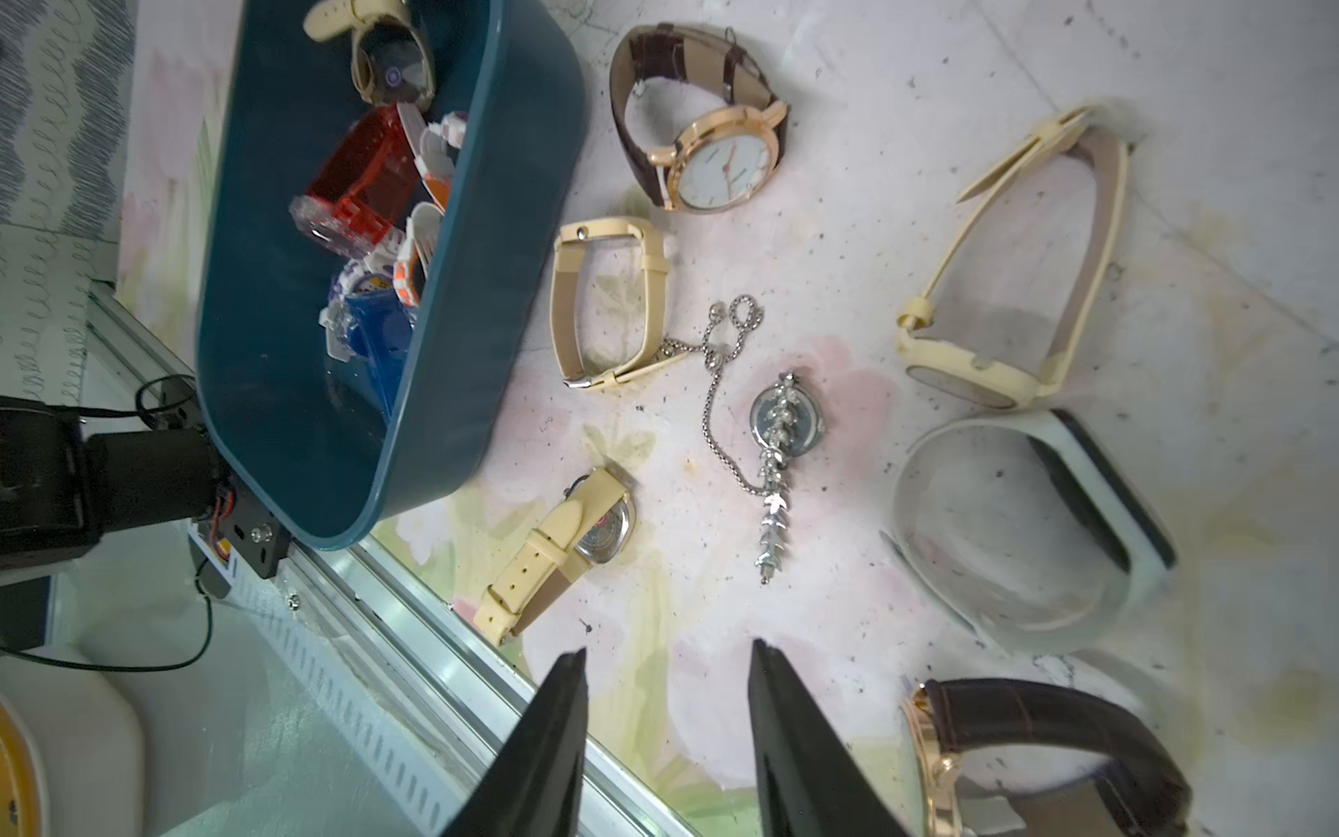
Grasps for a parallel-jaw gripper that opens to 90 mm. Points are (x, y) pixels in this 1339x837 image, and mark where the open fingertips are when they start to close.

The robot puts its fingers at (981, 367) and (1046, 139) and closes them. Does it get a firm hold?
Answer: No

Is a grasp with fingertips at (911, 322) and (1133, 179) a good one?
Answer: No

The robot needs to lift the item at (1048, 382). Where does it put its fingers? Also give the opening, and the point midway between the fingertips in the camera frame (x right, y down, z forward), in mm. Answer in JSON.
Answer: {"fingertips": [[905, 229], [1140, 290]], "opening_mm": 61, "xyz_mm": [103, -42, 138]}

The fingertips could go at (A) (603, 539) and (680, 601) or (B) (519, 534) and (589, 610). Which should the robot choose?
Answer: B

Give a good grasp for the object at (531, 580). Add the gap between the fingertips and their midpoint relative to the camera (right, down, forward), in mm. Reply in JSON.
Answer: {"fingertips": [[534, 518], [598, 578]], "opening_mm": 39, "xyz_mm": [-42, 55, 201]}

